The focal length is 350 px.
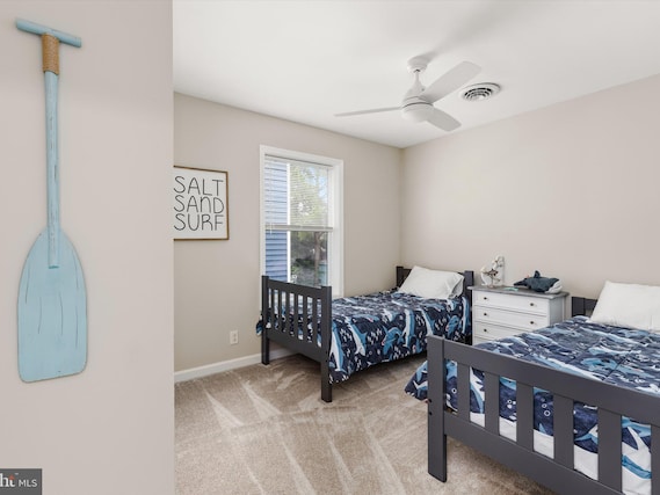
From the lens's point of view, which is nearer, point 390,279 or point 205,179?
point 205,179

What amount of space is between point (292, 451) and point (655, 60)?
3476 mm

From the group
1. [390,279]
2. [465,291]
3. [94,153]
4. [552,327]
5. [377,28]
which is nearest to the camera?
[94,153]

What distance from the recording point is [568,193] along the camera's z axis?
304 centimetres

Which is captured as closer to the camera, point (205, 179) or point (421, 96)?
point (421, 96)

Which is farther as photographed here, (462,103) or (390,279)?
(390,279)

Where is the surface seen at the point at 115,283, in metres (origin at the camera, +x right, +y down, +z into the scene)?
(-0.51, 0.09, 0.84)

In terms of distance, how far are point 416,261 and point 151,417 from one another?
12.6 feet

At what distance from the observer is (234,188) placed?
10.5 ft

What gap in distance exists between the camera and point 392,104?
315 cm

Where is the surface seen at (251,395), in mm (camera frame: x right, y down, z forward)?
(-598, 1126, 2644)

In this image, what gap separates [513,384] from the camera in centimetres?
153

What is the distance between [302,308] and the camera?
3012 mm

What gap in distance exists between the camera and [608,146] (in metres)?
2.82

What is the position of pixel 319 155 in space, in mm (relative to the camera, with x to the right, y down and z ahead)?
(-113, -999, 3788)

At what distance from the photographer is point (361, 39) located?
2.13 m

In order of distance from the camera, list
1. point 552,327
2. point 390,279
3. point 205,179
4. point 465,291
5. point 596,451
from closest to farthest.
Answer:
1. point 596,451
2. point 552,327
3. point 205,179
4. point 465,291
5. point 390,279

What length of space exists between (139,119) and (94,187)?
0.20 meters

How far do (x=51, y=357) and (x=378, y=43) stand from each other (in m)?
2.25

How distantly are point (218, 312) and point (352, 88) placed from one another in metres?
2.23

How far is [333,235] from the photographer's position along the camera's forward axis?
157 inches

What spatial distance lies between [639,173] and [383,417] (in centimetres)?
268

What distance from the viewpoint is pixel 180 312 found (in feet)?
9.62
